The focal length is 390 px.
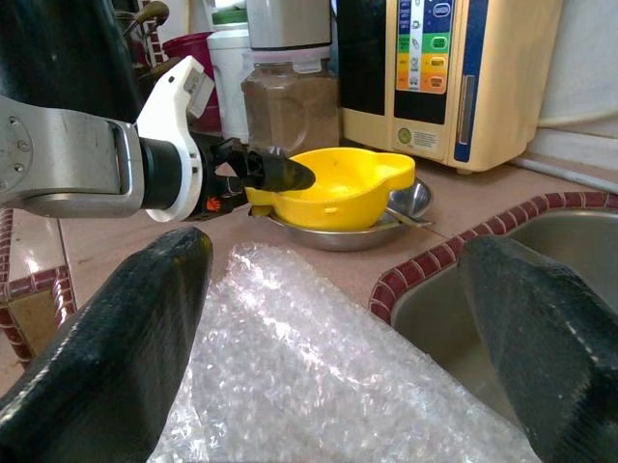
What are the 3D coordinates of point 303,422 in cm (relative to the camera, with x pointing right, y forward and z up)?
(-0.1, 15.2, -7.8)

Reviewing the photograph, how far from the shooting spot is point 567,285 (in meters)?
0.068

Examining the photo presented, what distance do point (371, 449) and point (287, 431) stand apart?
3.3 centimetres

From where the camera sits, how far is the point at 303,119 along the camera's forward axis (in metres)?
0.495

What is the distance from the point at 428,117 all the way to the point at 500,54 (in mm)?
90

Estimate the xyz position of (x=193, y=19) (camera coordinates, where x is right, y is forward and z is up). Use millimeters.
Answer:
(-229, 780, 417)

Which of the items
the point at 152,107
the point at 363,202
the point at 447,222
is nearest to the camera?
the point at 152,107

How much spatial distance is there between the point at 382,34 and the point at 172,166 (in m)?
0.315

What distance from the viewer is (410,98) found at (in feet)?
1.412

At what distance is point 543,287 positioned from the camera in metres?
0.069

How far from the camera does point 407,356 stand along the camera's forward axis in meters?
0.167

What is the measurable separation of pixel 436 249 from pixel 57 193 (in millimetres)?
266

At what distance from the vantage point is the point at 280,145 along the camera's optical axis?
0.503 metres

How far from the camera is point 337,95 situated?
1.678 feet

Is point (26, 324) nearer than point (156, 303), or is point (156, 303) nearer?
point (156, 303)

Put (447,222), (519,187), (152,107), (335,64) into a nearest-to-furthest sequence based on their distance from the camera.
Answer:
(152,107) < (447,222) < (519,187) < (335,64)

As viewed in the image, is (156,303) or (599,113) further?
(599,113)

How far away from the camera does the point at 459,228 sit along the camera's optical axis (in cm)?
34.6

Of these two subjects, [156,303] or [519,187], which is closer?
[156,303]

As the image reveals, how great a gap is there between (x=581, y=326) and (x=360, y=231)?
24.8 cm

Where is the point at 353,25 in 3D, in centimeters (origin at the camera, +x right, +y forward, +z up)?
(5.7, 46.9, 24.4)

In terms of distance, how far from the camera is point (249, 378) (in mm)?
176
